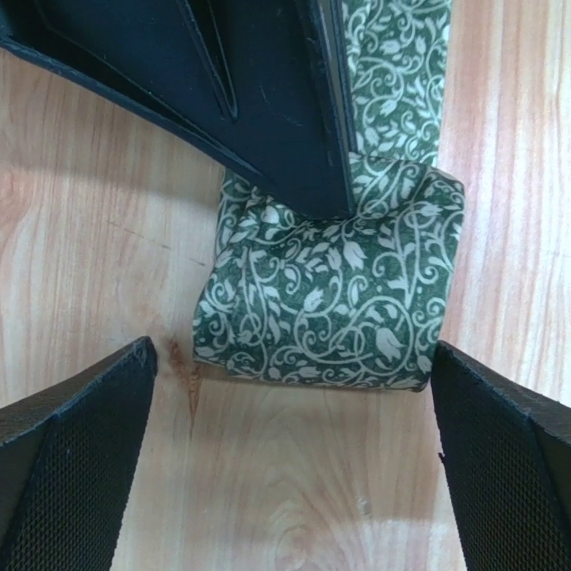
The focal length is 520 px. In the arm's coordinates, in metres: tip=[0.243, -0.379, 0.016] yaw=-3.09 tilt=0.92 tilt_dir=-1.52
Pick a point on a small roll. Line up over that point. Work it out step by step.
Small roll: at (330, 285)
Where the gripper would land: (291, 356)
Error right in the image ≈ 0.010 m
Error up in the image ≈ 0.020 m
Image right, in the arm's axes = (cos(yaw), sin(yaw)) = (cos(-3.09), sin(-3.09)) = (-0.999, -0.052)
Image up, in the arm's axes = (-sin(yaw), cos(yaw)) = (0.052, -0.999)
Move = error right * image right + error up * image up = 0.010 * (-0.999, -0.052) + 0.020 * (0.052, -0.999) = (-0.009, -0.021) m
Target = tip + move = (0.243, -0.379) + (-0.009, -0.021) = (0.234, -0.400) m
Distance to move = sqrt((-0.009)^2 + (-0.021)^2) = 0.023 m
Lined up before the move (within 0.02 m)? 0.023 >= 0.02, so no
